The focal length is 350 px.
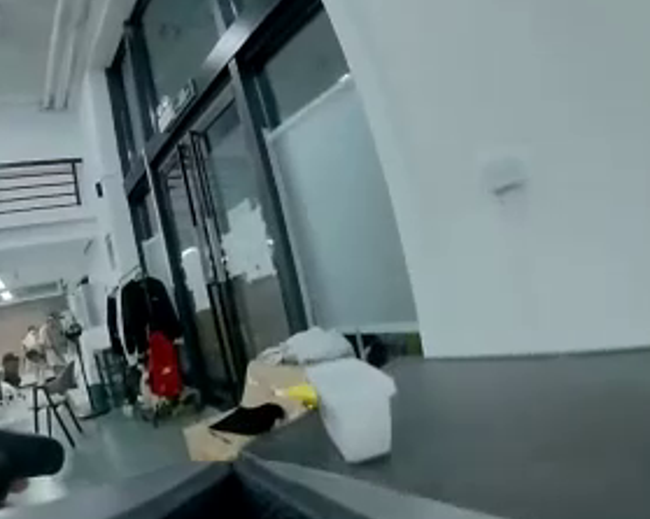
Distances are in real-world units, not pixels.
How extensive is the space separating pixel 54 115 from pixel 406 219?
235.31 inches

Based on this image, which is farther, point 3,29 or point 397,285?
point 3,29

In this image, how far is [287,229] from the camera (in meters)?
2.145

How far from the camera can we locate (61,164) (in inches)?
169.99

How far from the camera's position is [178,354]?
3.125 meters

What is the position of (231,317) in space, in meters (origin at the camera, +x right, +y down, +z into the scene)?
(-0.732, 0.465, 2.687)

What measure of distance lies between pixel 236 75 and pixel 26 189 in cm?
407.5

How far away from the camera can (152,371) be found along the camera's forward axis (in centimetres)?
280.0

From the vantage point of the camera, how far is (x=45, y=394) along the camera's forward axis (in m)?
2.386

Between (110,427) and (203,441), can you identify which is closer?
(203,441)

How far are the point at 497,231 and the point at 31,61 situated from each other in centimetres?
593.4

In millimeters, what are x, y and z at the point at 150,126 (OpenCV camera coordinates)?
(-1823, -1497, 3374)

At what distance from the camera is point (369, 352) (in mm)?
1769

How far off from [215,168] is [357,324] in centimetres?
167.3

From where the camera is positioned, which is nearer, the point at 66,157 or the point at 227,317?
the point at 227,317

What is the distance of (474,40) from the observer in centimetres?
97.7

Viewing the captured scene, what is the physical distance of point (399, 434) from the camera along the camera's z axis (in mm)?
446

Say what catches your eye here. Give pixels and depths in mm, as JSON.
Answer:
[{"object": "white box", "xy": [364, 406], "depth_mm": 386}]
